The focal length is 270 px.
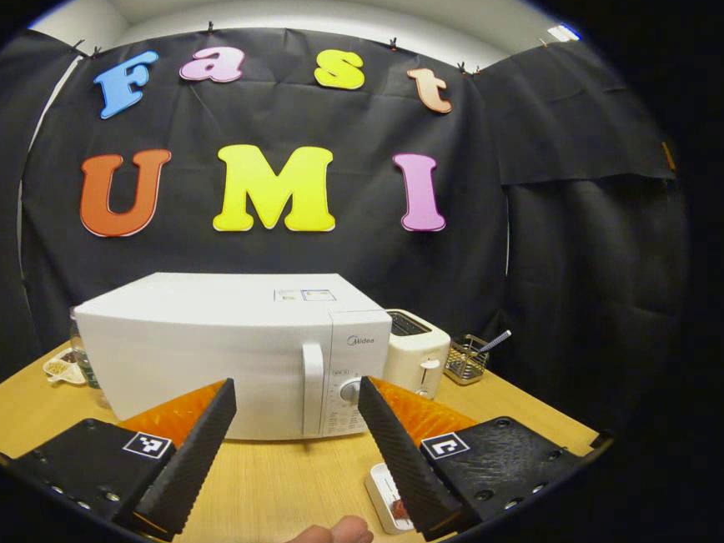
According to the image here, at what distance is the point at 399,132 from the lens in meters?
0.795

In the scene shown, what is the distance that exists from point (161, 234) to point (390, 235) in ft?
2.179

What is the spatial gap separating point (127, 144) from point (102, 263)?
1.377ft

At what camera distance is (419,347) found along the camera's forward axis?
0.407 m

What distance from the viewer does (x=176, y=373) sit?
8.97 inches

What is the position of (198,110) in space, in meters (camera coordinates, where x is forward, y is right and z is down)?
(0.550, -0.458, -0.561)

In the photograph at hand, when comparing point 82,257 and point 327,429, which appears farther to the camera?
point 82,257

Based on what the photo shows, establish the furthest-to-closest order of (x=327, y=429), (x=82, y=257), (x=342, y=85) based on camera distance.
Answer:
(x=342, y=85)
(x=82, y=257)
(x=327, y=429)

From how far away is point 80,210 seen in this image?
1.361 feet

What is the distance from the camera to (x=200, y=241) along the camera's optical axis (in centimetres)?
61.5

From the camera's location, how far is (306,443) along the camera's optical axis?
12.83 inches

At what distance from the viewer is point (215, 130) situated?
23.09 inches

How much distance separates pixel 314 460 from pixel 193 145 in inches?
34.61

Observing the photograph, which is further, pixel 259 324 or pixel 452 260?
pixel 452 260

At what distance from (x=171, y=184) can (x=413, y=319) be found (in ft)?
2.387

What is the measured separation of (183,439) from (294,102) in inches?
35.84

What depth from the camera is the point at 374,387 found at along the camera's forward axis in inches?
5.41

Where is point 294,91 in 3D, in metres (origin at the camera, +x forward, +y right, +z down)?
(0.653, -0.175, -0.657)

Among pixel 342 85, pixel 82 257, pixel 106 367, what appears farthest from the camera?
pixel 342 85

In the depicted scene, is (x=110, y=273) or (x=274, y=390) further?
(x=110, y=273)

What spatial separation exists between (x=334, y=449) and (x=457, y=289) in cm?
68.8

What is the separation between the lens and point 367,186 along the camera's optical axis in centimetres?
77.9

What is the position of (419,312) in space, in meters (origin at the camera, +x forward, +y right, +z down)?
(0.846, 0.192, 0.148)
